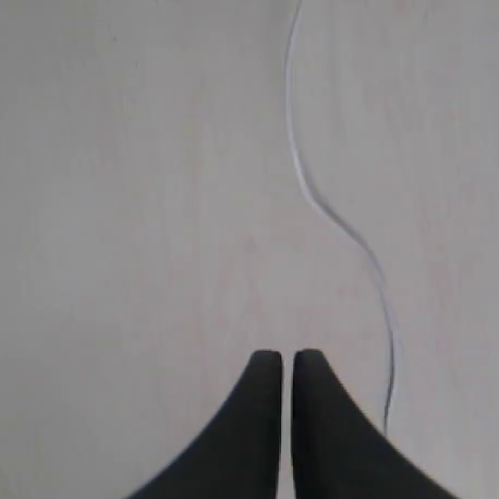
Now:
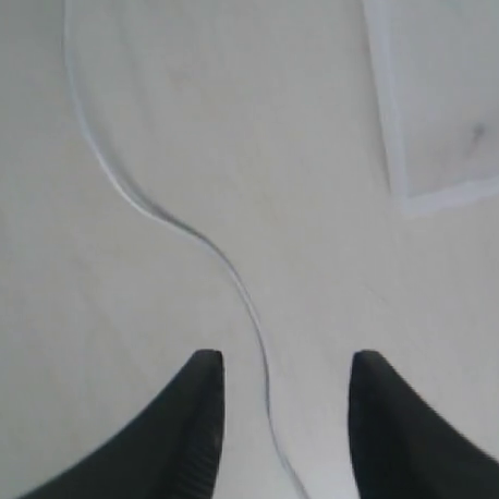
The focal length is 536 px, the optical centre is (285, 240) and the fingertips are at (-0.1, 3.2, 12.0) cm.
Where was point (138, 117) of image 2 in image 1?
[326, 121]
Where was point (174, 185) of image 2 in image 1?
[343, 186]
